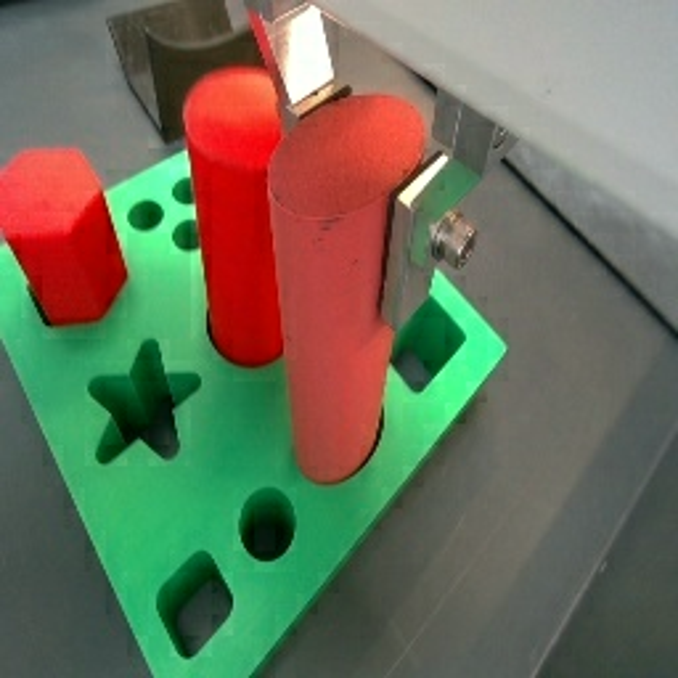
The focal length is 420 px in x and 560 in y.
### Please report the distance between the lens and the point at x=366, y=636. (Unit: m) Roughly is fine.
0.23m.

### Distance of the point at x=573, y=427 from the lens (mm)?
303mm.

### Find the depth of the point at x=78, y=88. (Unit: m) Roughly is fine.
0.39m.

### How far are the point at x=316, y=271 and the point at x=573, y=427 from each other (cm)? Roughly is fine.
26cm.

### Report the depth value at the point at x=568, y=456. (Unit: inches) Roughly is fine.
12in.

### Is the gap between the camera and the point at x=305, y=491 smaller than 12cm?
No.

